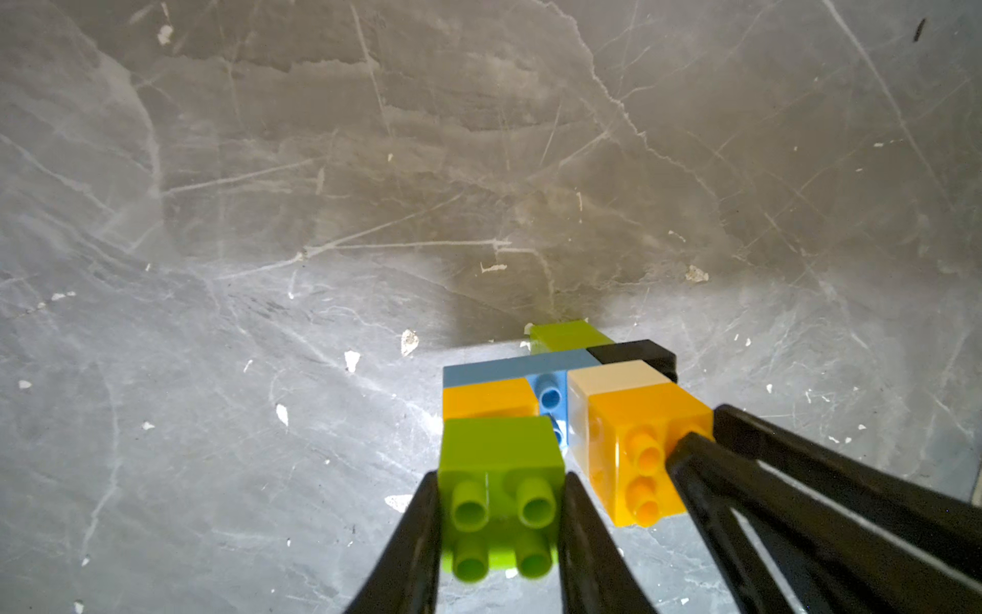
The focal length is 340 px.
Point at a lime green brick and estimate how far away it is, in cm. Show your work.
Location: (503, 474)
Opposite edges: (441, 501), (561, 497)
Apparent size = √((561 − 441)² + (501 − 497)²) = 120 px
True size ≈ 2.9 cm
Distance = focal length × true size ÷ apparent size = 340 × 2.9 ÷ 120 = 8.2 cm
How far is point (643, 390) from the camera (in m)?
0.112
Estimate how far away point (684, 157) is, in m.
0.185
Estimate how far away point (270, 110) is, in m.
0.150
